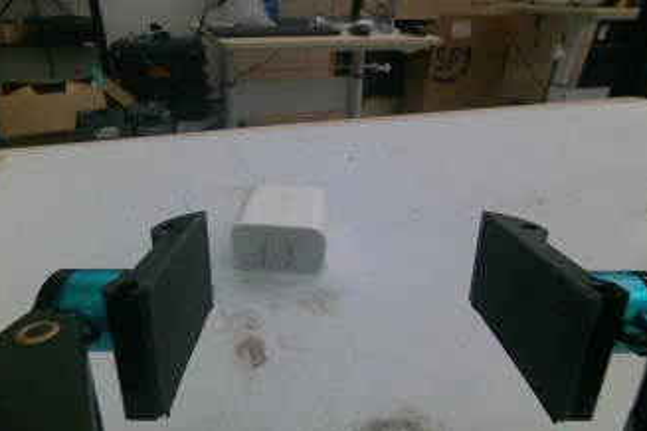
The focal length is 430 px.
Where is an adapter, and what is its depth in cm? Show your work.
Position in the image: (277, 232)
Endpoints: (234, 225), (323, 231)
Size in pixels = sqrt((323 - 234)**2 + (231 - 225)**2) = 89 px
Real size ~ 4.4 cm
Distance from the camera = focal length * real size / size in pixels = 430 * 4.4 / 89 = 21.3 cm
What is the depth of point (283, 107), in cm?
191.1
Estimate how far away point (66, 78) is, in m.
2.619
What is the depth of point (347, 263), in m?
0.232
